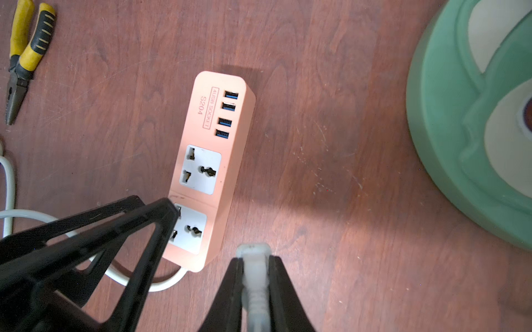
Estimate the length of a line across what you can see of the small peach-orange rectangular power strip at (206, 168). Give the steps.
Actual size ≈ 15.6 cm
Opposite edges: (183, 267), (228, 75)
Size in the image = √((228 - 183)² + (267 - 75)²) = 197 px
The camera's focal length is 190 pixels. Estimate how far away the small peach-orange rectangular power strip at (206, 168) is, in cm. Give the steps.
Depth = focal length × actual size / size in the image = 190 × 15.6 / 197 = 15.0 cm
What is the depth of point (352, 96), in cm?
16.2
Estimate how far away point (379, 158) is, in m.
0.156
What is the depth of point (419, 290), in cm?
14.7
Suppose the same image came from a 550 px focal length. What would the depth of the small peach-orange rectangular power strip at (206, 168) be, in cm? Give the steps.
Depth = focal length × actual size / size in the image = 550 × 15.6 / 197 = 43.6 cm
